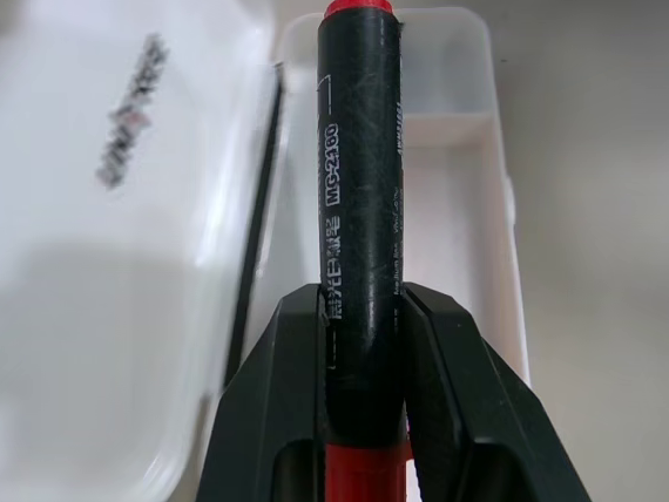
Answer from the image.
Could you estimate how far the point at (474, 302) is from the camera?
14.5 cm
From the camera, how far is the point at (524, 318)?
13.3 cm
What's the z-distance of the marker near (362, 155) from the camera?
9.3 cm
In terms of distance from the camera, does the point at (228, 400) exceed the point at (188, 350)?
no
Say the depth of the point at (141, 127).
14.8 cm
